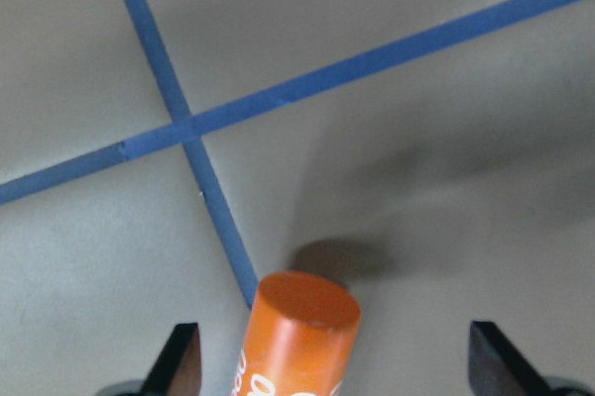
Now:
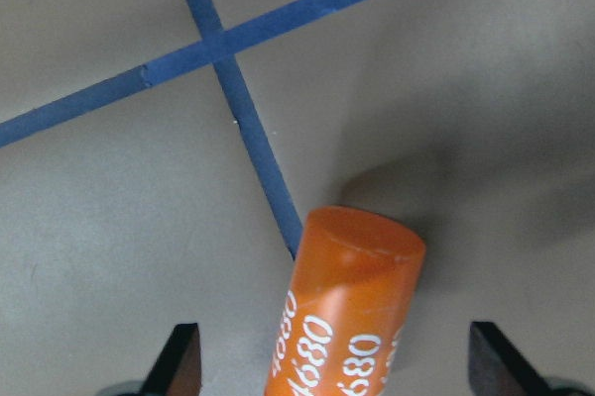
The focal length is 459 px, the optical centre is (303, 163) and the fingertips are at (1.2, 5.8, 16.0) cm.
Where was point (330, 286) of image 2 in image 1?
[274, 352]
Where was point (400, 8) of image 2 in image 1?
[344, 103]
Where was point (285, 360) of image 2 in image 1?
out of view
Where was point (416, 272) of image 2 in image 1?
[351, 339]
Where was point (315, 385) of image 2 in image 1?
out of view
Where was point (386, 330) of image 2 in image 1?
[322, 388]
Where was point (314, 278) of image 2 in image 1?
[261, 344]
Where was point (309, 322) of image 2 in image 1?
[256, 380]
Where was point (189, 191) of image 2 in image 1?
[161, 252]
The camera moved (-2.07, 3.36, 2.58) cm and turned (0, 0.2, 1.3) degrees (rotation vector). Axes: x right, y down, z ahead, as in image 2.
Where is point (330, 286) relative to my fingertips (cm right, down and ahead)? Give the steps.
Same point in image 1: (274, 352)
Lens distortion: small
Corrected for the turn = (274, 352) rotated by (0, -0.2, -1.3) degrees = (277, 353)
Disparity in y = 353 - 286 = 67 px
Pixels from centre = 353 - 163 = 190 px
Depth = (focal length * move down - pixels from centre * move ahead) / disparity = (459 * 3.36 - 190 * 2.58) / 67 = (1542.24 - 490.2) / 67 = 1052.04 / 67 = 15.7 cm
Right of the camera = (x - centre x) * depth / focal length = (330 - 303) * 15.7 / 459 = 0.9 cm
Down from the camera = (y - centre y) * depth / focal length = (286 - 163) * 15.7 / 459 = 4.2 cm
Offset = (right, down, depth) - fingertips = (0.9, 4.2, 15.7) - (1.2, 5.8, 16.0) = (-0.3, -1.6, -0.3) cm
Between the fingers? maybe
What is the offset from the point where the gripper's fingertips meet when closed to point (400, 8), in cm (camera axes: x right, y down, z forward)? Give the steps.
Same point in image 1: (344, 103)
Lens distortion: small
Corrected for the turn = (344, 103) rotated by (0, -0.2, -1.3) degrees = (341, 102)
Disparity in y = 102 - 8 = 94 px
Pixels from centre = 102 - 163 = -61 px
Depth = (focal length * move down - pixels from centre * move ahead) / disparity = (459 * 3.36 - (-61) * 2.58) / 94 = (1542.24 - (-157.38)) / 94 = 1699.62 / 94 = 18.1 cm
Right of the camera = (x - centre x) * depth / focal length = (400 - 303) * 18.1 / 459 = 3.8 cm
Down from the camera = (y - centre y) * depth / focal length = (8 - 163) * 18.1 / 459 = -6.1 cm
Offset = (right, down, depth) - fingertips = (3.8, -6.1, 18.1) - (1.2, 5.8, 16.0) = (2.6, -11.9, 2.1) cm
Between the fingers? no
